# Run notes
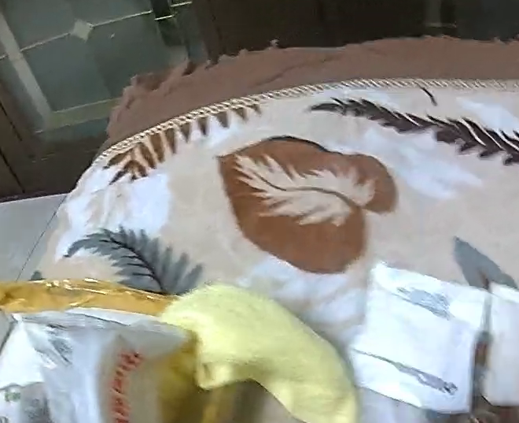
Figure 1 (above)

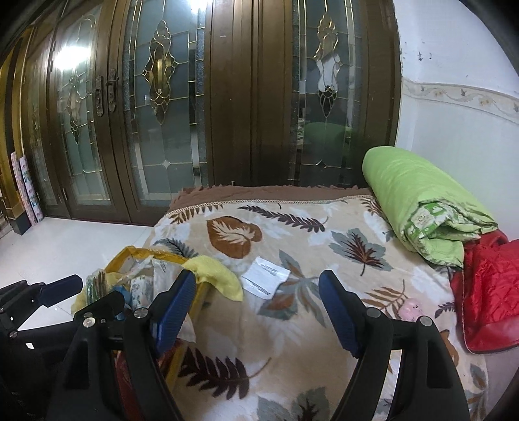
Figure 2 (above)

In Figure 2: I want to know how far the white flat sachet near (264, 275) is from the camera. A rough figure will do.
335 millimetres
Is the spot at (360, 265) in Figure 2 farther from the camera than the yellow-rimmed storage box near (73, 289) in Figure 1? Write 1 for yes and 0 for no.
1
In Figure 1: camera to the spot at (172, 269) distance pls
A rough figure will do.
308 millimetres
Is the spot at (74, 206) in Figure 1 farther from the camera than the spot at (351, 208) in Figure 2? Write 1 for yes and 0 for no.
0
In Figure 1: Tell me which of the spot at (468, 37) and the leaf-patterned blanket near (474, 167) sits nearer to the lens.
the leaf-patterned blanket near (474, 167)
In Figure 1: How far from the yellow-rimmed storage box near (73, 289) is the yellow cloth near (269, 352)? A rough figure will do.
126 millimetres
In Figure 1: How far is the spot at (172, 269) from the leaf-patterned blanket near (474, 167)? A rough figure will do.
230 millimetres
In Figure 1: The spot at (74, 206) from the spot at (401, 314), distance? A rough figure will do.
281 millimetres
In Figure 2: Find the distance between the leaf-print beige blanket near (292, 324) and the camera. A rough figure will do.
265 millimetres
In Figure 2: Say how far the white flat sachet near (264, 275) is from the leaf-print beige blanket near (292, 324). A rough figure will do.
100 millimetres
